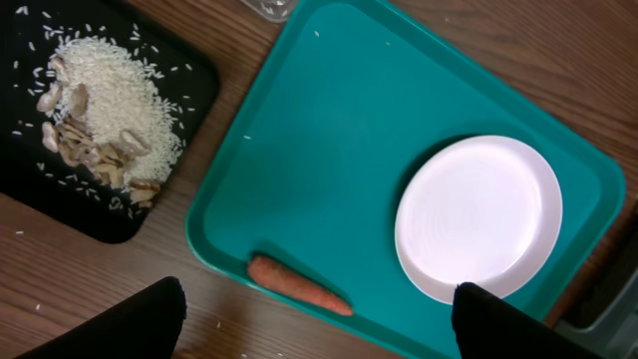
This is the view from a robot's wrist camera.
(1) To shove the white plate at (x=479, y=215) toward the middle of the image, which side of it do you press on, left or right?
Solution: right
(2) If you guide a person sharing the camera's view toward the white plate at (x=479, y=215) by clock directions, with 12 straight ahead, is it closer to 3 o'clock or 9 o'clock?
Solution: 3 o'clock
